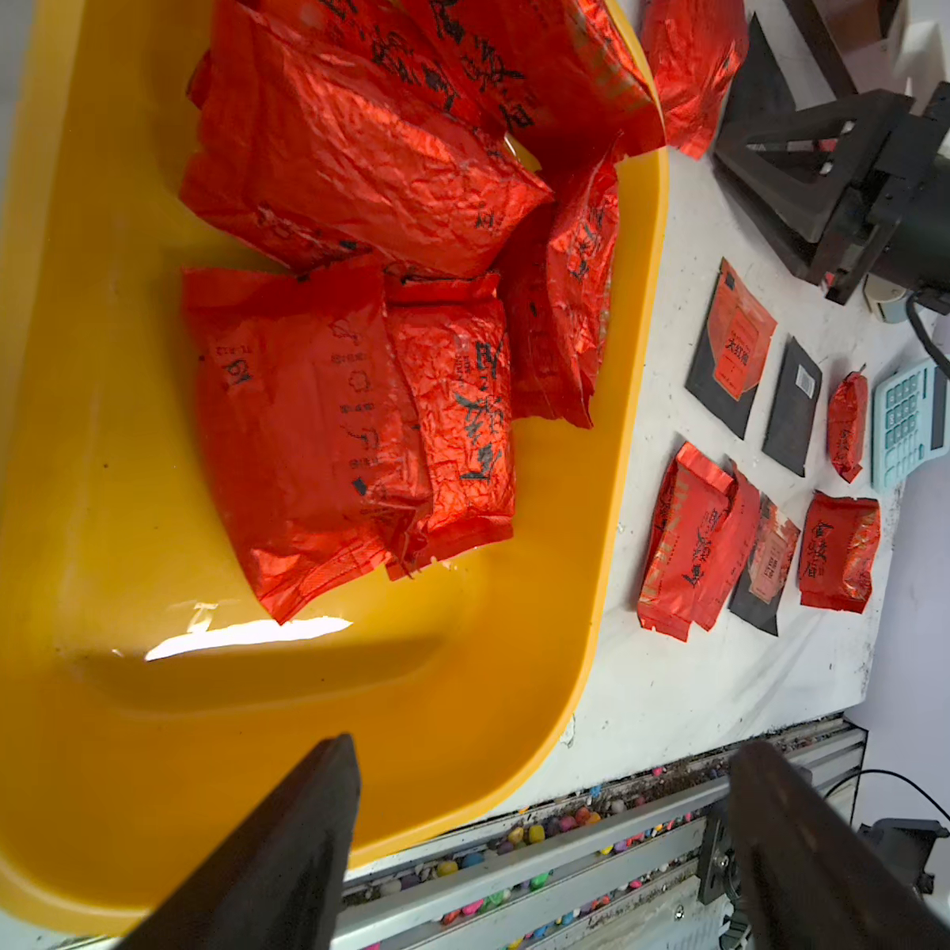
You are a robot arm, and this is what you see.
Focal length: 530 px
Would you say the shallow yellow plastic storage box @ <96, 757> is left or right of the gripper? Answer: Left
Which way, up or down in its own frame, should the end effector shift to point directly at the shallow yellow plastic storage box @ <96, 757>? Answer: Down
